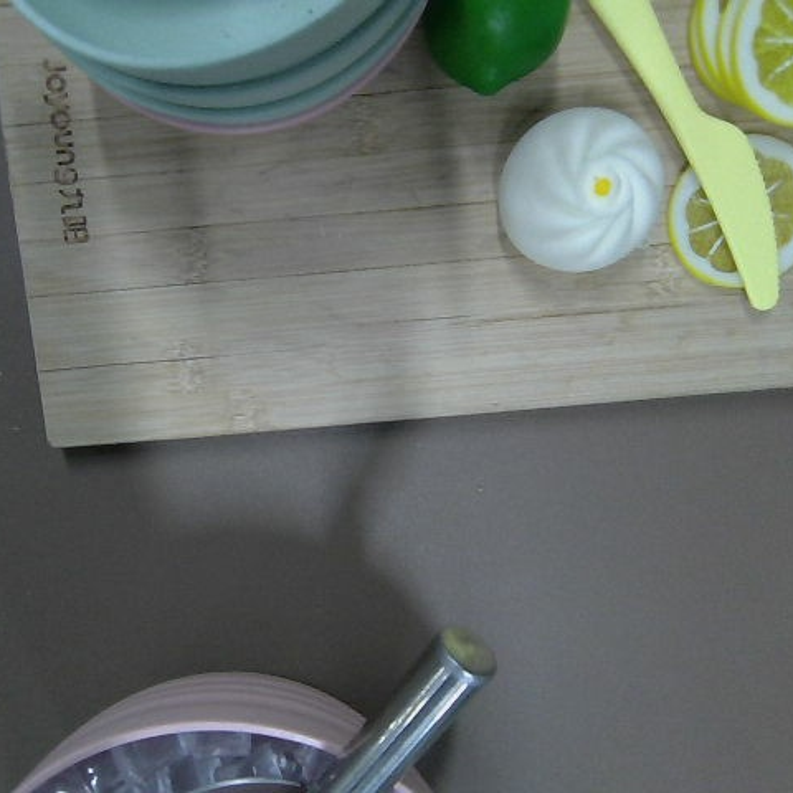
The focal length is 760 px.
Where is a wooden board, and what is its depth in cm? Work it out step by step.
Position in the image: (319, 273)
Edges: (401, 51), (429, 417)
Apparent size = sqrt((429 - 401)**2 + (417 - 51)**2) = 367 px
True size ~ 14.6 cm
Depth = focal length * true size / apparent size = 760 * 14.6 / 367 = 30.2 cm
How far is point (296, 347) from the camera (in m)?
0.316
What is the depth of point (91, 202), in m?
0.307
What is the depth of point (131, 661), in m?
0.357
